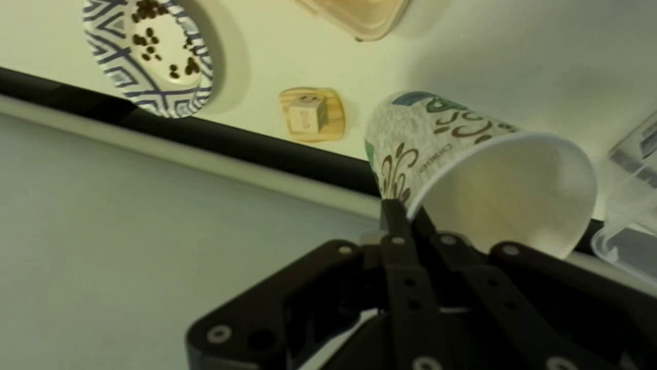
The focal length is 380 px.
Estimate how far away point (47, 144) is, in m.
0.568
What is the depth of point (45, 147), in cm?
56.1
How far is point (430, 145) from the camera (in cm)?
16.4
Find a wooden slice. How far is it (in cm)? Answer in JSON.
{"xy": [334, 120], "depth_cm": 41.2}
